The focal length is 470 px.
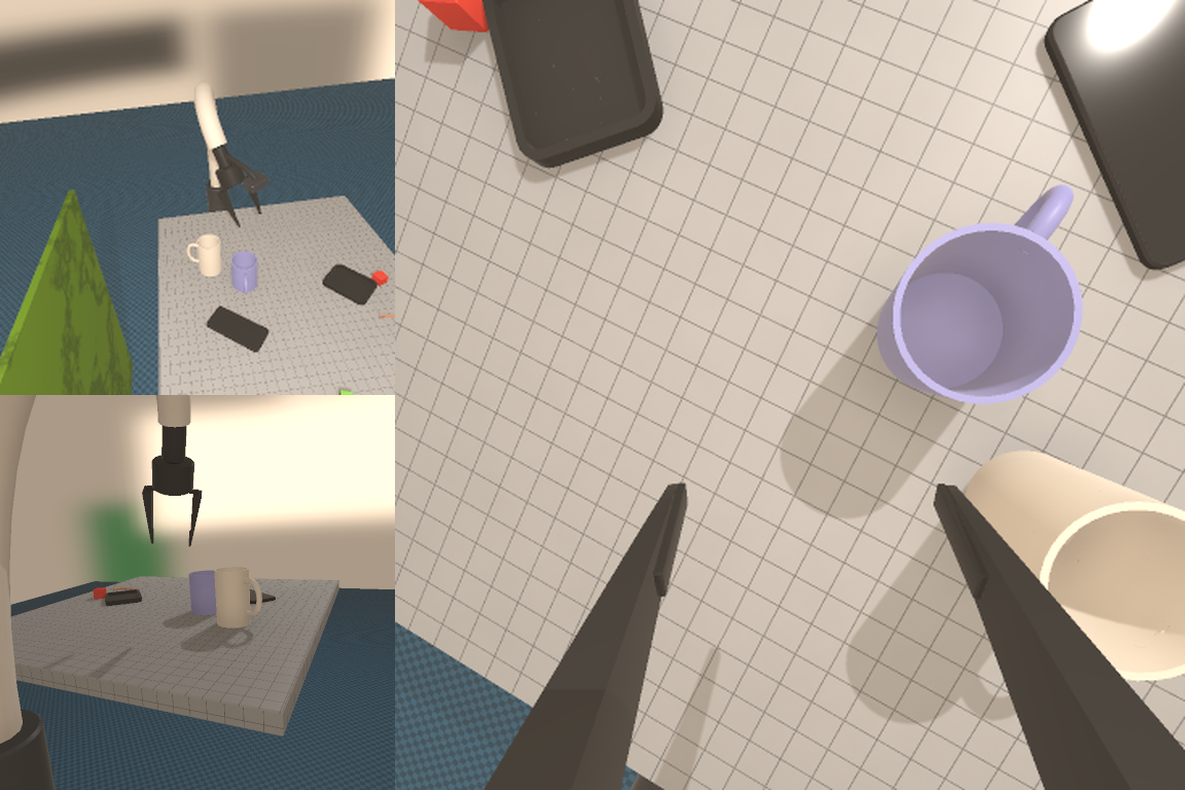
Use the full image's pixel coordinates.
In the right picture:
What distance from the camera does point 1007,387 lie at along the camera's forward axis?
20.8cm

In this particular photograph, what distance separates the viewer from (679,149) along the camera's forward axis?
0.290 meters

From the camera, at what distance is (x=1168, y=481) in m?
0.271

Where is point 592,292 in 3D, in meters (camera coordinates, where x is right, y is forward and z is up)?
(-0.129, 0.301, 0.067)

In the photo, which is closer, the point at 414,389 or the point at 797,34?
the point at 797,34

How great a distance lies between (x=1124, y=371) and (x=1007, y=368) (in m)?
0.082

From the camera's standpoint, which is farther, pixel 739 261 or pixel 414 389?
pixel 414 389

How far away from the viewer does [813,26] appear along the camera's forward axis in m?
0.277

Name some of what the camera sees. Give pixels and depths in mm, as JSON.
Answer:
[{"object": "tray", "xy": [572, 53], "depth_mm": 290}, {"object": "mug", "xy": [986, 308], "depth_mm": 272}, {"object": "phone", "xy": [1148, 107], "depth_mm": 254}]

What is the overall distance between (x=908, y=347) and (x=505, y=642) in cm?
34.2

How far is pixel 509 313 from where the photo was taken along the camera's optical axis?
308 mm

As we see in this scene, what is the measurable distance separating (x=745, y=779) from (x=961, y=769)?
138 millimetres

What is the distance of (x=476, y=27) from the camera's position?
11.59 inches

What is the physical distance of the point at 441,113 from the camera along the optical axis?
30.5 cm

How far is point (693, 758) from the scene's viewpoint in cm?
31.1

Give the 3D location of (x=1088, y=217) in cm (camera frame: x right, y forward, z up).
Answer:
(16.5, 26.8, 9.8)

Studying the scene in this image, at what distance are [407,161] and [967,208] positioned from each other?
37.0 centimetres
